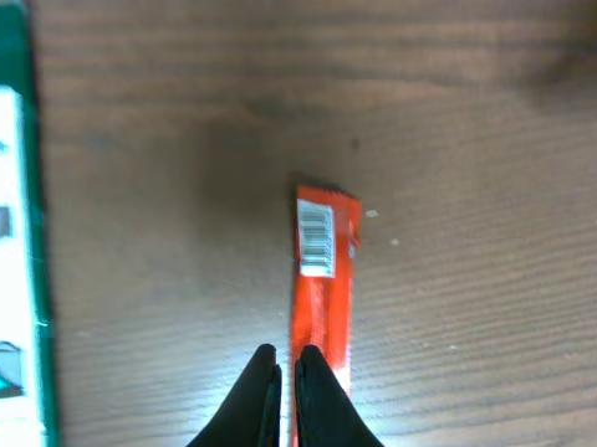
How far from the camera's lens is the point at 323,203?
0.633 feet

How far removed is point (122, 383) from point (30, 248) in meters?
0.072

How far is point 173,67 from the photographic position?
0.190m

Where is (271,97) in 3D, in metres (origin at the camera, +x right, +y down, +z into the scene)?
(-0.013, -0.061, 0.194)

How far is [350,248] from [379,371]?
6.0 centimetres

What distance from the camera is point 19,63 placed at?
0.175m

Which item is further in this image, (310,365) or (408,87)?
(408,87)

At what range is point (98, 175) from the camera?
0.603 ft

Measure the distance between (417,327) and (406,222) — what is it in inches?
1.99

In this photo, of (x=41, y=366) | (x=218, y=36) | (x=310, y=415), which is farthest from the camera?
(x=218, y=36)

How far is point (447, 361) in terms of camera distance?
0.197 meters

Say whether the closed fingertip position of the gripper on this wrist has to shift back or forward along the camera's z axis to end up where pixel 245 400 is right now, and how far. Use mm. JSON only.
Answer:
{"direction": "back", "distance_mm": 29}

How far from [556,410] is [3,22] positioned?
32.0 centimetres

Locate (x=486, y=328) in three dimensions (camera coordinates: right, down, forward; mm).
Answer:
(92, 51, 200)

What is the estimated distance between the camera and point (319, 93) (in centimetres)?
19.7

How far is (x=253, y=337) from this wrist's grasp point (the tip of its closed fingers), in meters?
0.096

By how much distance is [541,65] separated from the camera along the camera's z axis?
0.210 meters

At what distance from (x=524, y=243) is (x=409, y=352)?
0.079 metres

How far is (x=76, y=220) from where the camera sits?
0.597 feet

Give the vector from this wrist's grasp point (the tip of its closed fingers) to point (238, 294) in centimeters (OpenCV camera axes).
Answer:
(-2.4, 0.0, 9.3)

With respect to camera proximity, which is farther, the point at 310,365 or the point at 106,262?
the point at 106,262

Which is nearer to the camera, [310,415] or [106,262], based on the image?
[310,415]

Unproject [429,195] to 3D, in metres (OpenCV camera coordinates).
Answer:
(0.064, -0.014, 0.200)

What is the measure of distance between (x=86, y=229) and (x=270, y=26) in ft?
0.427

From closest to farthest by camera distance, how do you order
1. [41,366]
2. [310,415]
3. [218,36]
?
[310,415] → [41,366] → [218,36]

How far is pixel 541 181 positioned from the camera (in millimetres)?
206

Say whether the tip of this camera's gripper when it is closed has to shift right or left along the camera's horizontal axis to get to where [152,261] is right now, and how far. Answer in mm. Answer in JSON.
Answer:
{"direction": "left", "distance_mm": 64}
